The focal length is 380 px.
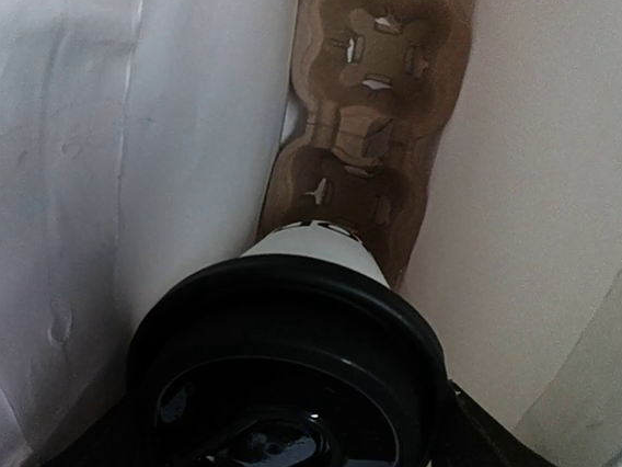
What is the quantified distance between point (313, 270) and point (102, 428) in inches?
2.38

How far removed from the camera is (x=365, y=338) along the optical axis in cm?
7.7

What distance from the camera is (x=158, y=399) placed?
74mm

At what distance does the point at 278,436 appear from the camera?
7.7 cm

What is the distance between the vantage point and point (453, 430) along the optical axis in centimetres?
7.9

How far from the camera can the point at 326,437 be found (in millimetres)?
76

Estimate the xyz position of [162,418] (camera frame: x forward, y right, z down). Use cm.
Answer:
(7.6, -3.4, 4.3)

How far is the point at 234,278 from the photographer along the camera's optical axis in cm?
8.0

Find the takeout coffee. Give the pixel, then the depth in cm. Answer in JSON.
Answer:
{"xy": [287, 399], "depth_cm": 7.5}

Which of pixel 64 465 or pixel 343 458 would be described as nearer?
pixel 64 465

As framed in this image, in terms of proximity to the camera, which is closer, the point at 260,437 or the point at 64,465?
the point at 64,465

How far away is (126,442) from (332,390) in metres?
0.050

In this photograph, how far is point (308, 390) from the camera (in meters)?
0.074

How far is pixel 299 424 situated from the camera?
0.076 meters

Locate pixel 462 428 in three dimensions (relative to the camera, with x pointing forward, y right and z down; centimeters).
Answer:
(7.5, 3.6, 4.5)

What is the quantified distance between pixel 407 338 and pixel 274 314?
3.1cm

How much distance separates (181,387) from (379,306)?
0.047 m

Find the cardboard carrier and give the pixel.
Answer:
(368, 124)
